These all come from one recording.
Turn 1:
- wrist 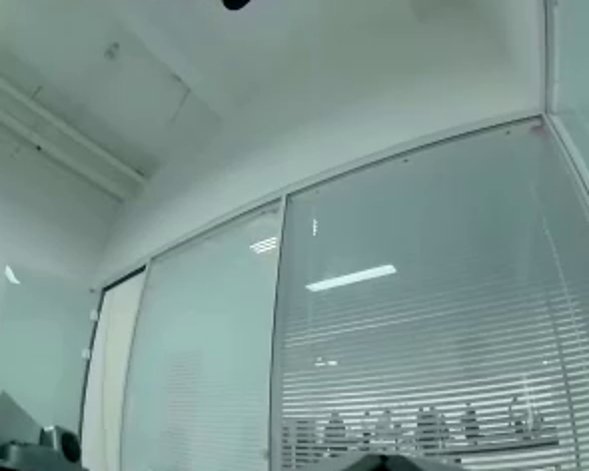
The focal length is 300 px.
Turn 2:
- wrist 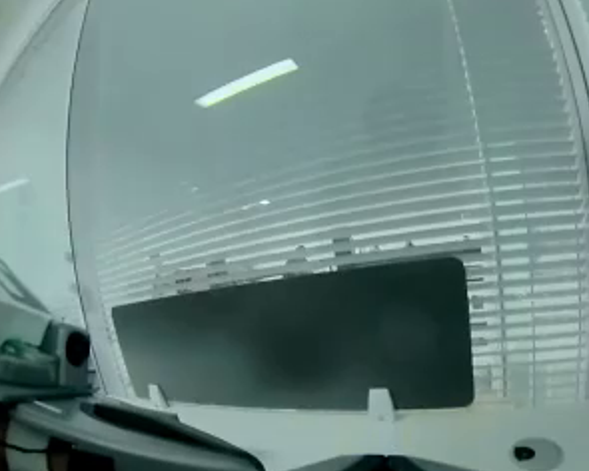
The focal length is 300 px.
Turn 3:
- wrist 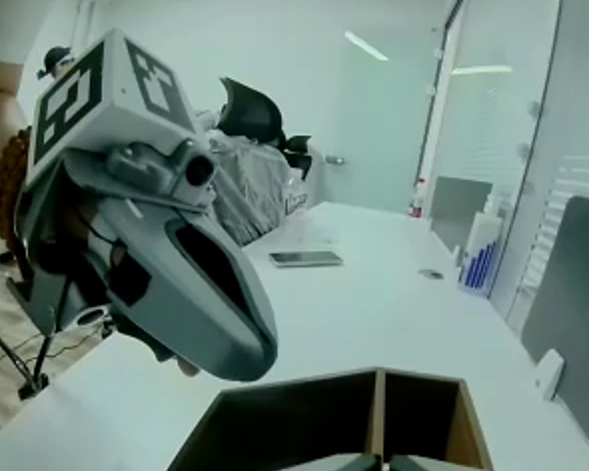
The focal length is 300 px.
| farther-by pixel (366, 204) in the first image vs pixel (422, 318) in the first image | 35 cm |
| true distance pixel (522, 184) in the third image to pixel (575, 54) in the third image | 29 cm |
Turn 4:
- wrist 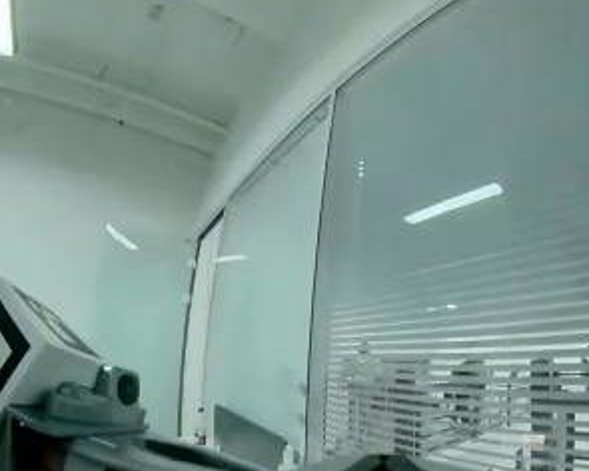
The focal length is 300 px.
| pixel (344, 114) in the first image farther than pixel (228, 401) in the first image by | 40 cm |
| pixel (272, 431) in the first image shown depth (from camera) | 95 cm |
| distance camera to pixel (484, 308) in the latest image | 50 cm |
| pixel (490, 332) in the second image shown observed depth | 36 cm |
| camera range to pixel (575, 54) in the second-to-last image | 39 cm |
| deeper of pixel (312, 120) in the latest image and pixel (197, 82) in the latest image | Pixel (197, 82) in the latest image |
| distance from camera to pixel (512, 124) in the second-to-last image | 64 cm |
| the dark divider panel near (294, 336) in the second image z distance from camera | 47 cm |
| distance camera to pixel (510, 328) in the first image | 66 cm |
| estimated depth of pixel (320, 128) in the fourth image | 131 cm |
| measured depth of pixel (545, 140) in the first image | 85 cm |
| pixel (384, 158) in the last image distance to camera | 90 cm |
